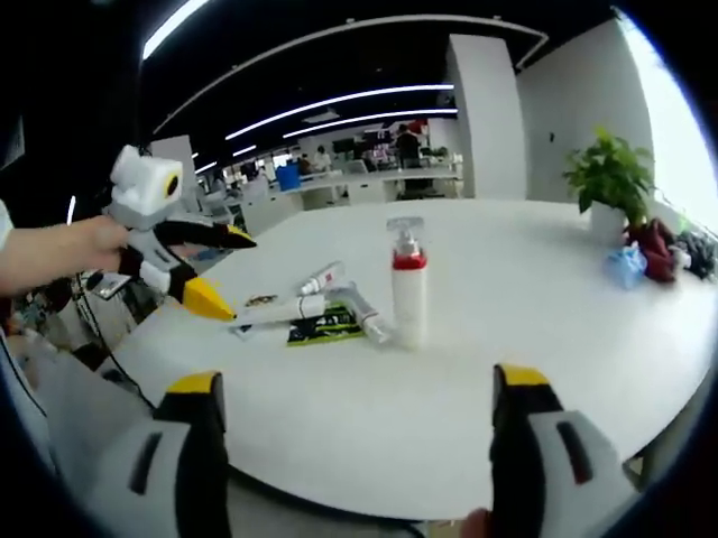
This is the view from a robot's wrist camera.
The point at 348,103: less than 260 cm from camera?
no
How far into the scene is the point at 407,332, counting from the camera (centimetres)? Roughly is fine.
The camera is separated from the point at 407,332 by 28 cm.
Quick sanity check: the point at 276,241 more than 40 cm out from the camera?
yes
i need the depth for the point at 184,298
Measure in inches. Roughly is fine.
From the viewpoint of this photo, the point at 184,298 is 6 in away.
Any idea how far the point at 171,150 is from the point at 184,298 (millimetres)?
A string stretched from the point at 171,150 to the point at 184,298 would measure 5090 mm.
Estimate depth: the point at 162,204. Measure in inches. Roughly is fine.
From the viewpoint of this photo, the point at 162,204 is 7 in away.
